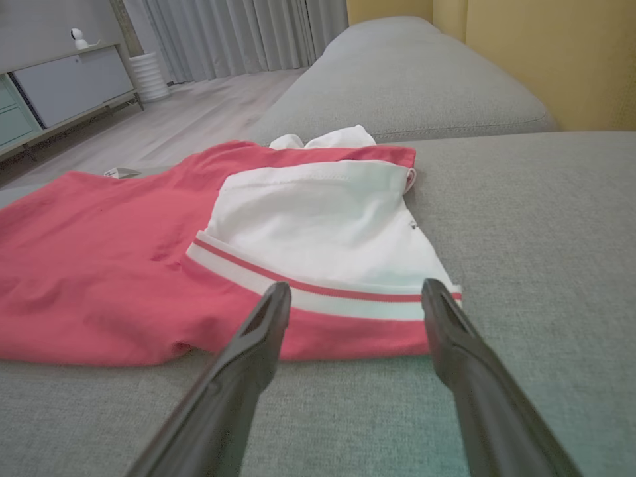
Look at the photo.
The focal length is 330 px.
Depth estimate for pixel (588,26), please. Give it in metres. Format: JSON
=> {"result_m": 0.458}
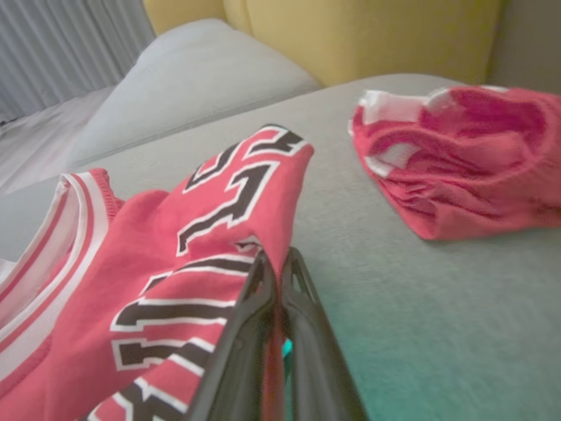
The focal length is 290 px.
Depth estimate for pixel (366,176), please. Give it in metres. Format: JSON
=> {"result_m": 0.222}
